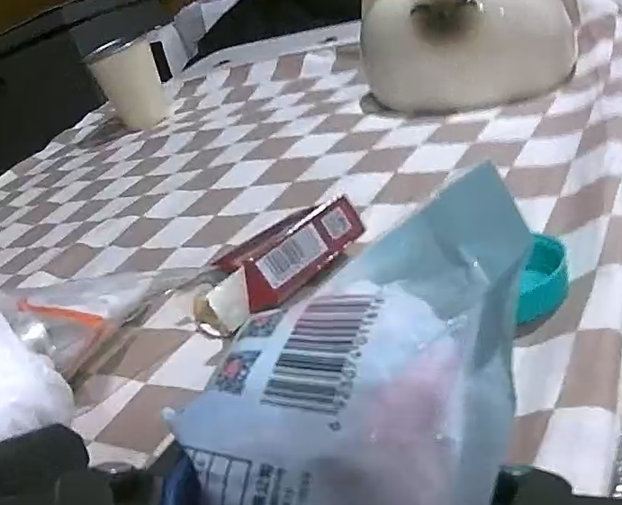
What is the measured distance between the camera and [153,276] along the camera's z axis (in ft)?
1.324

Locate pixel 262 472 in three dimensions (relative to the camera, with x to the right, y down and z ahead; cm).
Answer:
(-0.7, 3.3, 9.7)

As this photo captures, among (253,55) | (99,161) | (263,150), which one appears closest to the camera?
(263,150)

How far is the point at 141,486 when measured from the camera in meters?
0.096

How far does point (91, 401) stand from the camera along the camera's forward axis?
0.317 metres

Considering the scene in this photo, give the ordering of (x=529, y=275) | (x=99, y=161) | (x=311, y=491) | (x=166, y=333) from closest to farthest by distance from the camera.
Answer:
(x=311, y=491) → (x=529, y=275) → (x=166, y=333) → (x=99, y=161)

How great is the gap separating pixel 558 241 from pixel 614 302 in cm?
4.1

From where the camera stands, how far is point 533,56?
0.474 meters

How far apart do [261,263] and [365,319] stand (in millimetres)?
212

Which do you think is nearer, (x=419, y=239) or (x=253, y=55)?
(x=419, y=239)

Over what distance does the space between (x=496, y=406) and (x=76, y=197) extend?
1.956 ft

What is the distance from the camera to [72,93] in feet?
5.297

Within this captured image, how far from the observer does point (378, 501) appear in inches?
3.48

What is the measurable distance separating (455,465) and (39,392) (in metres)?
0.137

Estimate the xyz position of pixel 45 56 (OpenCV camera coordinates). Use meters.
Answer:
(-0.687, -0.511, 1.590)

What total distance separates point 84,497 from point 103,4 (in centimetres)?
173.5

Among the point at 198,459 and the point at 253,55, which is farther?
the point at 253,55

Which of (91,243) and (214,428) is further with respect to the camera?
(91,243)

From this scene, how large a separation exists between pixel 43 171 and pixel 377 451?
2.494 ft

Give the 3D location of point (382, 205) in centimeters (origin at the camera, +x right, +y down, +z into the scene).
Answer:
(4.3, -2.8, 40.2)

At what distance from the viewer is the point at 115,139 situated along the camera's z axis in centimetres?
77.6

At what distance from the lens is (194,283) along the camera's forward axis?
0.383 metres

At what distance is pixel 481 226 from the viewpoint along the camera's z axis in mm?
106
